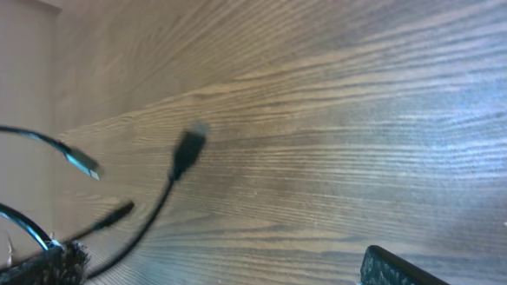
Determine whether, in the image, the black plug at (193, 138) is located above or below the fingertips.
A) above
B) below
A
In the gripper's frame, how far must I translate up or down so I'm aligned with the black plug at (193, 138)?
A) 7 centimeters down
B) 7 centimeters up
A
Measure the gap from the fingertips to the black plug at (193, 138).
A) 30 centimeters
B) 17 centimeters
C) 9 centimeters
A
